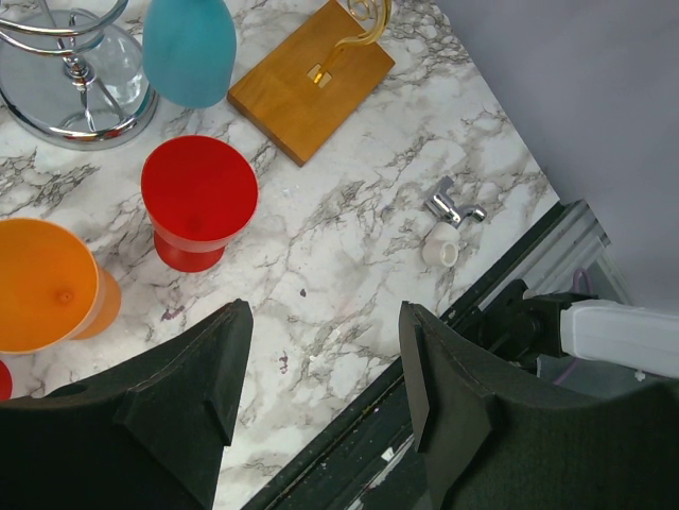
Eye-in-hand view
Need to know the nearer one: the point at (x=371, y=124) or the red cup at (x=199, y=197). Answer: The red cup at (x=199, y=197)
Need the closer of the point at (x=169, y=438) and the point at (x=166, y=62) to the camera. Answer: The point at (x=169, y=438)
Depth check: is the point at (x=309, y=407) in front of the point at (x=449, y=372) from the camera's point of view? (Y/N) Answer: N
How far are the red cup at (x=199, y=197) and the point at (x=309, y=407) from each other? I need it in m. Answer: About 0.281 metres
What's the 3D distance the point at (x=77, y=301) to the point at (x=326, y=117)? I need it in m. Answer: About 0.343 metres
Determine whether the point at (x=326, y=117) is positioned at a distance of less than 0.3 metres from the camera. (Y/N) Answer: N
How far is the point at (x=169, y=438) from the point at (x=166, y=62)? I need it in m. Answer: About 0.356 metres
how far is it the point at (x=449, y=372) to the point at (x=371, y=124)
I need it in m. Answer: About 0.528 metres
